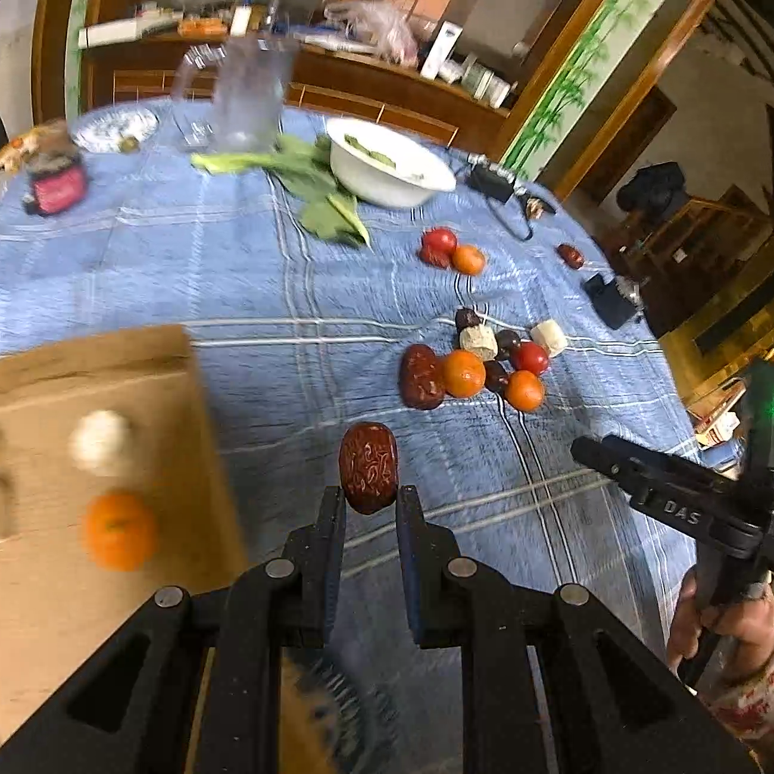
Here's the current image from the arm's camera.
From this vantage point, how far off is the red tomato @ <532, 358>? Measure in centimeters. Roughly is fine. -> 28 cm
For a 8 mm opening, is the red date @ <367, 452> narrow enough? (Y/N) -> N
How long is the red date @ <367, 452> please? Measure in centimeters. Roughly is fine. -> 3 cm
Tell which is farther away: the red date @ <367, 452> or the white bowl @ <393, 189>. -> the white bowl
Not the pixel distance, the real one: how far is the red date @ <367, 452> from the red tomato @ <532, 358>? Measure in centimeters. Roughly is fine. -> 21 cm
